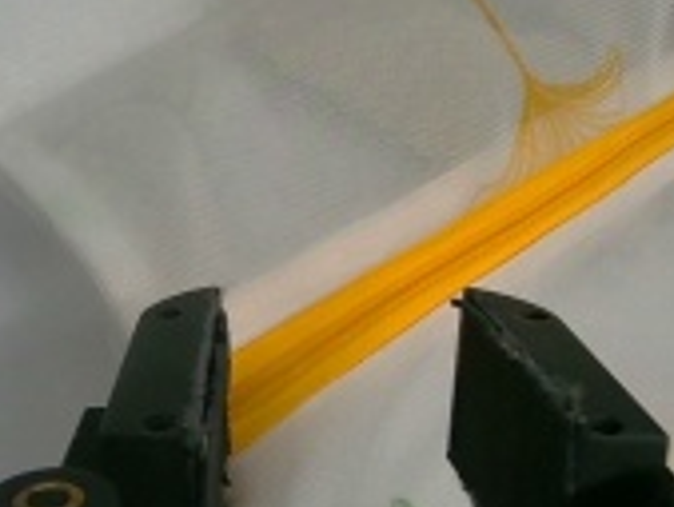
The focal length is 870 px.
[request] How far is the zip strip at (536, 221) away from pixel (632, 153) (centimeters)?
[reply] Approx. 4.4 cm.
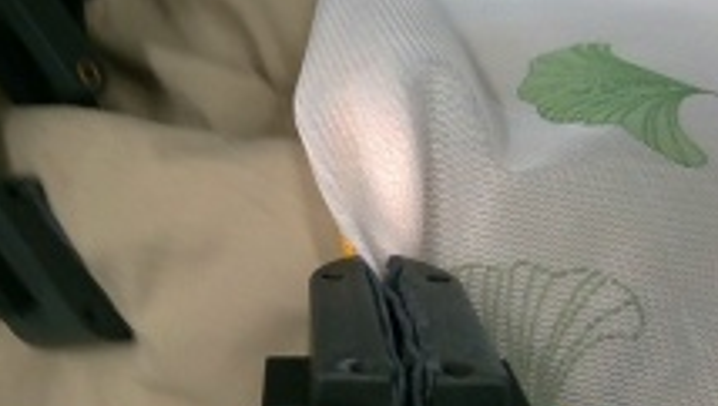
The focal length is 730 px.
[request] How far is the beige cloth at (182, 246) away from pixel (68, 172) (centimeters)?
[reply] Approx. 3.1 cm.
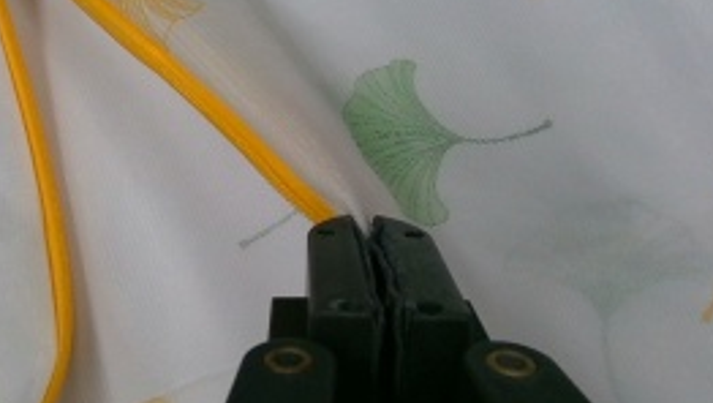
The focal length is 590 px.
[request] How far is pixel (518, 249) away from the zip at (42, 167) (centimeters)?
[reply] Approx. 14.5 cm.
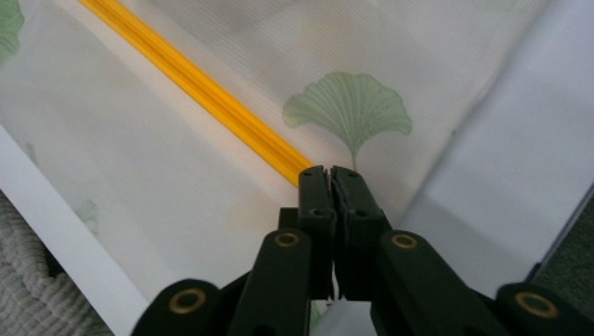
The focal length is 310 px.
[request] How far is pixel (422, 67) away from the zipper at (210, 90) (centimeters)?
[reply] Approx. 10.8 cm.
